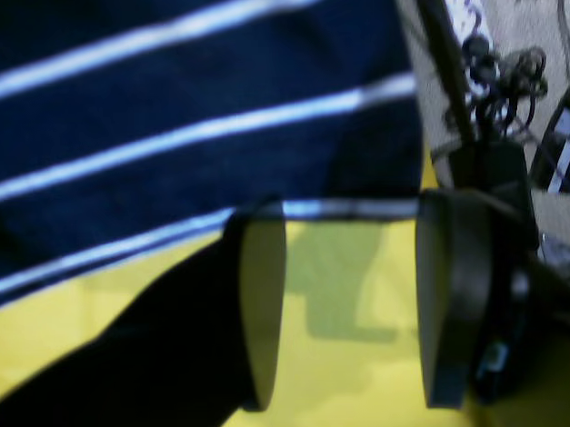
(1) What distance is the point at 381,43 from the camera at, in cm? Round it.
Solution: It's roughly 14 cm from the lens.
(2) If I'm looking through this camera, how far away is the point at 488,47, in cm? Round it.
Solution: Depth: 77 cm.
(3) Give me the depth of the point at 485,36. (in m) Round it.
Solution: The point at 485,36 sits about 0.77 m away.
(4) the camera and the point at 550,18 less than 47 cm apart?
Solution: No
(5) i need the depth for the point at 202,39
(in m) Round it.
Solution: That's 0.15 m.
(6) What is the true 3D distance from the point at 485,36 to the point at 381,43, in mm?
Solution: About 730 mm.
